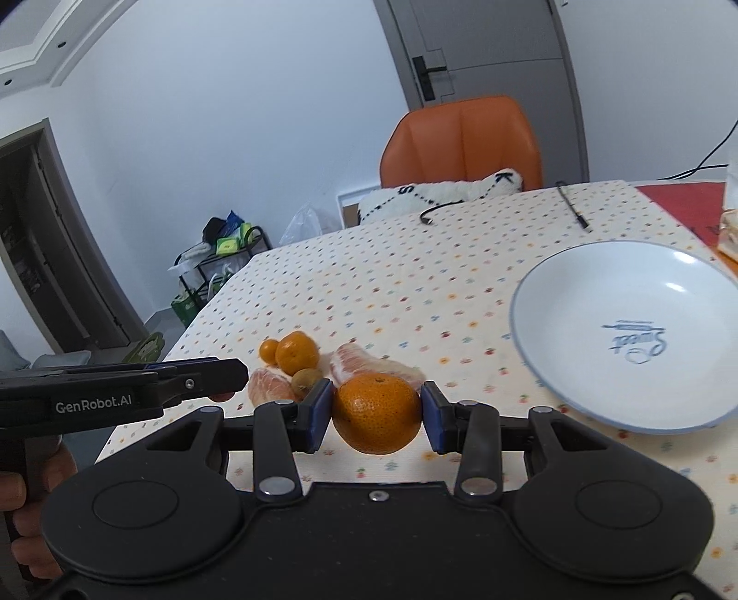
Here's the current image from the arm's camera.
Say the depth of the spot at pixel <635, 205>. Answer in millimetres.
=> 387 mm.
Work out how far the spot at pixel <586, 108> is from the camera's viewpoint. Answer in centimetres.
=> 126.8 cm.
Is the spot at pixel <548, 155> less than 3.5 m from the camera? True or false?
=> True.
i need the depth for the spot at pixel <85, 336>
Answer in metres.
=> 2.563 m.
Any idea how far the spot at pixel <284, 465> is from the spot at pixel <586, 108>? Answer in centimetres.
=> 188.2 cm.
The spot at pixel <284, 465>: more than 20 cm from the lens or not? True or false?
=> False.
